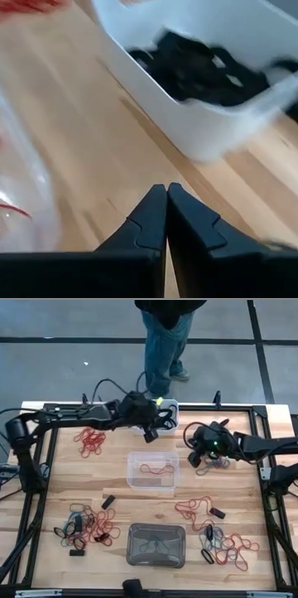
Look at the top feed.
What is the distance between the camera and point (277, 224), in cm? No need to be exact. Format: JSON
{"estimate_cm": 22}
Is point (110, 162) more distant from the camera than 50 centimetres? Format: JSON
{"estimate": false}
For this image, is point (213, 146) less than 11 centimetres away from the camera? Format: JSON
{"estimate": false}
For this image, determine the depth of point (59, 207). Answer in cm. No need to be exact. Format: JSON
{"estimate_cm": 22}
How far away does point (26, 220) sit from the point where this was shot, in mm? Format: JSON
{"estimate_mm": 209}
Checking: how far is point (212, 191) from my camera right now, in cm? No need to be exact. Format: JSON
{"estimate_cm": 24}
